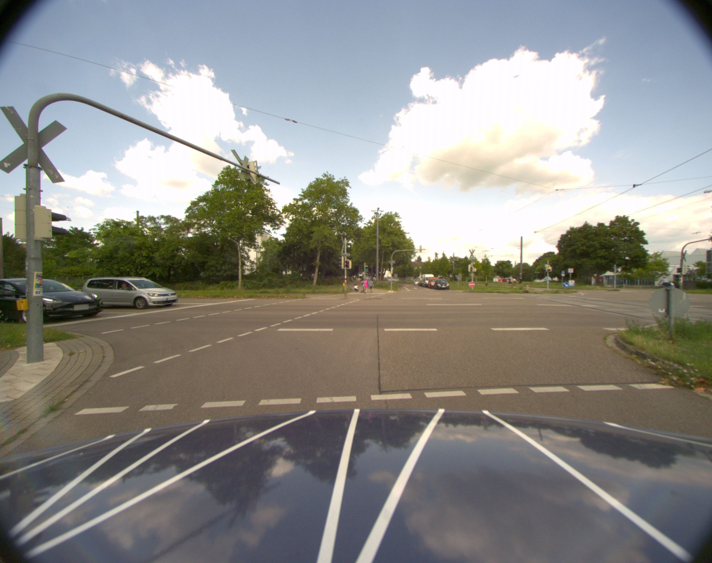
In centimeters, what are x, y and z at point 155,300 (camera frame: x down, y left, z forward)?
(82, 1013, 1255)

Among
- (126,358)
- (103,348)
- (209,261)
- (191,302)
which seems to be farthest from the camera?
(209,261)

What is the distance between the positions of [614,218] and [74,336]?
69138 mm

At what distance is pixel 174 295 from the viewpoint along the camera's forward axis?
13688 millimetres

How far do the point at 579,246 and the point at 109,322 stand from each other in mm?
62827

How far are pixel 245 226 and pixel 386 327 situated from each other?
70.9ft

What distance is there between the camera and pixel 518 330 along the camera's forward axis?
24.3ft

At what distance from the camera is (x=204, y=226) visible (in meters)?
29.6

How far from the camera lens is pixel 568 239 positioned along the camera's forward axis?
4860 cm

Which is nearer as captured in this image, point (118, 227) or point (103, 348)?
point (103, 348)

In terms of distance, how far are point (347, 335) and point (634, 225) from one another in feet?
208

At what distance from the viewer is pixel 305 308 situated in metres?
13.3

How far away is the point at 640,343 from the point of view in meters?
5.25

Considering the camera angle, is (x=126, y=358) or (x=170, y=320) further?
(x=170, y=320)

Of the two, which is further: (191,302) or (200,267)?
(200,267)

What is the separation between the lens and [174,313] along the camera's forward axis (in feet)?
38.9

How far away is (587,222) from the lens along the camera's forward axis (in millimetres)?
47264

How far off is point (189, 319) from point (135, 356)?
5.11 metres

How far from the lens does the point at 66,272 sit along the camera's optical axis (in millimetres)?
46082

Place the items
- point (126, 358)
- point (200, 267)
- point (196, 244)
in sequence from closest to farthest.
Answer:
point (126, 358), point (196, 244), point (200, 267)

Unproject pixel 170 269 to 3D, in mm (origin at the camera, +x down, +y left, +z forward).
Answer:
(-1933, 25135, 33662)

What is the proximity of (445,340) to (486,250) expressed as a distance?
199ft

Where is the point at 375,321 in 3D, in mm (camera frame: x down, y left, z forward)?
(1387, -670, 9270)
